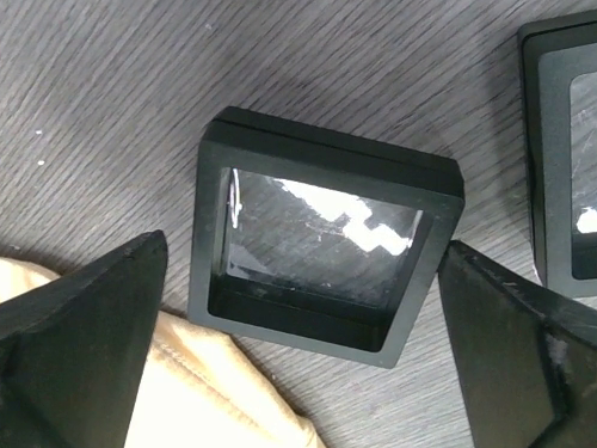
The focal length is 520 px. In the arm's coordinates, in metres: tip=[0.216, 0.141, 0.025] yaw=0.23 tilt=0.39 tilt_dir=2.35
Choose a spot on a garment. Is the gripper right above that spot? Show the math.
Garment: at (216, 427)
Where the gripper would land: (304, 238)
Offset right in the picture ≈ -0.033 m
Offset up in the picture ≈ -0.091 m
Picture right, in the arm's axes = (cos(yaw), sin(yaw)) = (cos(0.23), sin(0.23)) = (0.974, 0.228)
Picture up, in the arm's axes = (-sin(yaw), cos(yaw)) = (-0.228, 0.974)
Move = offset right * picture right + offset up * picture up = -0.033 * (0.974, 0.228) + (-0.091) * (-0.228, 0.974) = (-0.011, -0.096) m
Target = tip + move = (0.216, 0.141) + (-0.011, -0.096) = (0.205, 0.045) m
Length of the move = sqrt((-0.011)^2 + (-0.096)^2) = 0.097 m
Lined up (within 0.02 m)? 0.097 >= 0.02, so no
